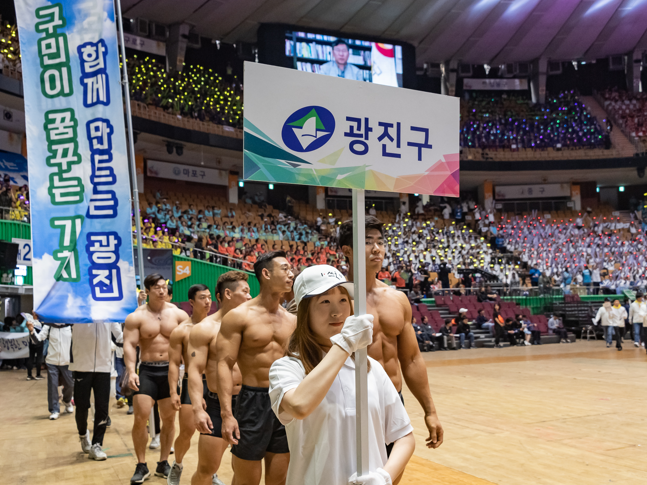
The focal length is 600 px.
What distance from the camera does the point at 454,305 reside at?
75.8ft

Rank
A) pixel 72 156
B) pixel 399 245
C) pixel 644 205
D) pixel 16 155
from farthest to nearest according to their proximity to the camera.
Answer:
pixel 644 205 → pixel 399 245 → pixel 16 155 → pixel 72 156

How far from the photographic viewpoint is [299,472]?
2.02 meters

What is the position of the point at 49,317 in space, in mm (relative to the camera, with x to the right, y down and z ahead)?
(-2496, 689, 5416)

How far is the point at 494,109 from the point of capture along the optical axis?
36.5 m

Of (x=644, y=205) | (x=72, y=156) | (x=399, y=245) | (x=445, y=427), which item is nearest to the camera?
(x=72, y=156)

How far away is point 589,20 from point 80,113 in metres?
32.7

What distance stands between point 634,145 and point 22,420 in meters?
34.3

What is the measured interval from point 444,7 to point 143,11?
47.1ft

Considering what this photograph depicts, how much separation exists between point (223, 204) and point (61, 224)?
902 inches

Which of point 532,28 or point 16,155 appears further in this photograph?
point 532,28

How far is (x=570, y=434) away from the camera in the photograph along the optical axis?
6864 mm

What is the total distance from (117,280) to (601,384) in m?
9.23

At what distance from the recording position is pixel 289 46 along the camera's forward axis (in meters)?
29.0

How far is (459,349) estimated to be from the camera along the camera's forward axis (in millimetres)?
21187

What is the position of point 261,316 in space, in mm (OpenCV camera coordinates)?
(-410, 488, 3922)

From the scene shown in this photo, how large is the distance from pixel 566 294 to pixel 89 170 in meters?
23.9

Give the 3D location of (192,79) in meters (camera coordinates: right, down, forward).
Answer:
(-6.37, -7.90, 29.39)

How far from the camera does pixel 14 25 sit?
76.8 ft

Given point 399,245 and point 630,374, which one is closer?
point 630,374

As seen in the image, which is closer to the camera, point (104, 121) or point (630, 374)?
point (104, 121)

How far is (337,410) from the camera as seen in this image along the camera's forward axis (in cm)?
202

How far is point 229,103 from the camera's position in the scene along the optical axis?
3018cm
